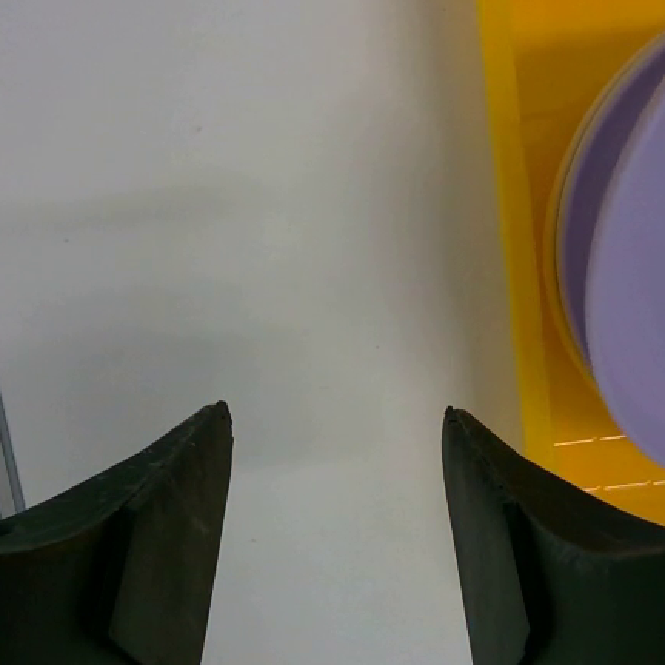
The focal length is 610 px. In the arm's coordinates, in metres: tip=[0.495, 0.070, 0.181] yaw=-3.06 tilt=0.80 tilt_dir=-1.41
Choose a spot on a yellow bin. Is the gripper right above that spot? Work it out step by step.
Yellow bin: pixel (558, 33)
Where the gripper would land: (378, 357)
Gap right in the image ≈ 0.086 m
Gap up in the image ≈ 0.154 m
Image right, in the arm's axes = (cos(yaw), sin(yaw)) = (cos(-3.06), sin(-3.06)) = (-0.997, -0.082)
Image up, in the arm's axes = (-sin(yaw), cos(yaw)) = (0.082, -0.997)
Move = gap right × image right + gap up × image up = 0.086 × (-0.997, -0.082) + 0.154 × (0.082, -0.997) = (-0.073, -0.161) m
Target = tip + move = (0.495, 0.070) + (-0.073, -0.161) = (0.422, -0.091) m
Length of the move = √((-0.073)² + (-0.161)²) = 0.177 m
Lined up (within 0.02 m)? 0.177 ≥ 0.02, so no
